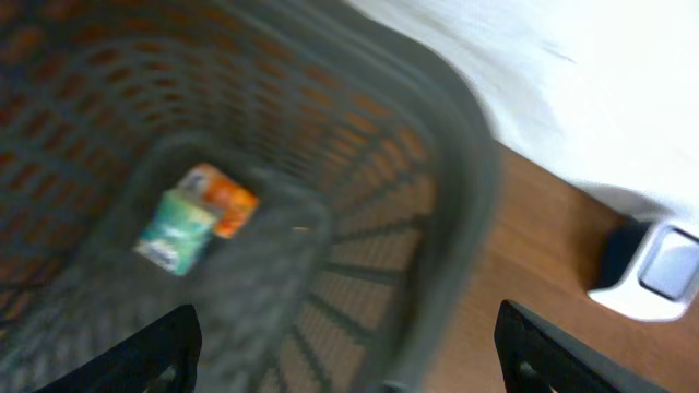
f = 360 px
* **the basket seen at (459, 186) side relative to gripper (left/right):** right
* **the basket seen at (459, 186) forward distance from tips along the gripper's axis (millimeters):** 95
